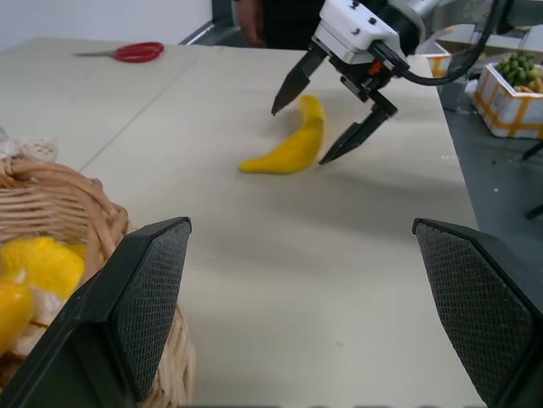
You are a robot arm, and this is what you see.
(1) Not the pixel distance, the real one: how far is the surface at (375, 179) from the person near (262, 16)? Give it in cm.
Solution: 71.8 cm
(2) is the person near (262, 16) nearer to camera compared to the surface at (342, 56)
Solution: no
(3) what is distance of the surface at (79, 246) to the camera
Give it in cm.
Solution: 19.8 cm
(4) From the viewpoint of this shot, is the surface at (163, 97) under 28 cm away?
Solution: no
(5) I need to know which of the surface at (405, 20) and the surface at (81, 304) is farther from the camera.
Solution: the surface at (405, 20)
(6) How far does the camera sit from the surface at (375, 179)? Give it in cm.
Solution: 32.6 cm
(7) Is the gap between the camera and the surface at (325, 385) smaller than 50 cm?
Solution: yes
